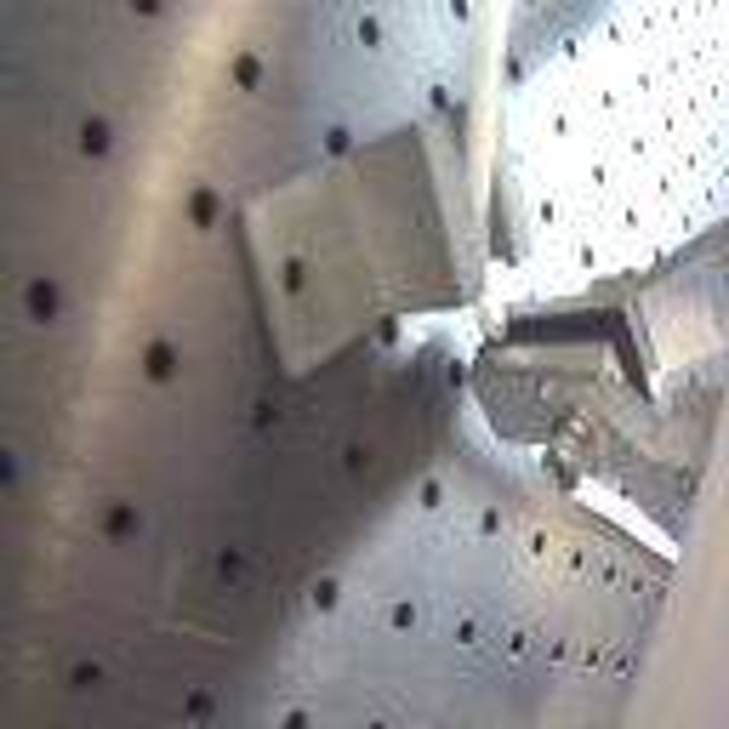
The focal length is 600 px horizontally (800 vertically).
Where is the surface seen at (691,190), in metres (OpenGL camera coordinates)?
(0.151, 0.063, -0.249)

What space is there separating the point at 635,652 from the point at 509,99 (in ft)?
0.571

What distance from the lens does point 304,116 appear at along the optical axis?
0.418 feet

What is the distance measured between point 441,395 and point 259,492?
0.053 metres

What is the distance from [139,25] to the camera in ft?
0.342

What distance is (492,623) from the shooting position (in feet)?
0.550

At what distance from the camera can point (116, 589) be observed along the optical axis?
0.343ft

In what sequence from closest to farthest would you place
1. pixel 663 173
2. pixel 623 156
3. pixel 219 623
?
pixel 219 623 < pixel 623 156 < pixel 663 173

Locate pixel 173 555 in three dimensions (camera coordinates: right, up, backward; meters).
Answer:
(-0.039, -0.028, -0.112)

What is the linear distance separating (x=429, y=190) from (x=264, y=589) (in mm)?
71

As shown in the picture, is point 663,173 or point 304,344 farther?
point 663,173

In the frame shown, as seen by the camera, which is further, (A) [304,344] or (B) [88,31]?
(A) [304,344]

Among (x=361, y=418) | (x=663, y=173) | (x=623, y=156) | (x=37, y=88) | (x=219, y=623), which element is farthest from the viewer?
(x=663, y=173)

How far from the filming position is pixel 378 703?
0.143 metres

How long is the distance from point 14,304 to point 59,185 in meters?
0.018

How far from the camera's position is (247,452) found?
0.398 ft

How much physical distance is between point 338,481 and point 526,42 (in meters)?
0.118

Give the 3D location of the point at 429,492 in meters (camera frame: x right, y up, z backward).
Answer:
(0.017, -0.026, -0.165)

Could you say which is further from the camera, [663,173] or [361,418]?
[663,173]

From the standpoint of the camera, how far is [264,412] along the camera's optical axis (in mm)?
132

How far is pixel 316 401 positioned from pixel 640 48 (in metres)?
0.186

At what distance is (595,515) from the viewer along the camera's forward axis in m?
0.200

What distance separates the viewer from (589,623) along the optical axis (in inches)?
7.88
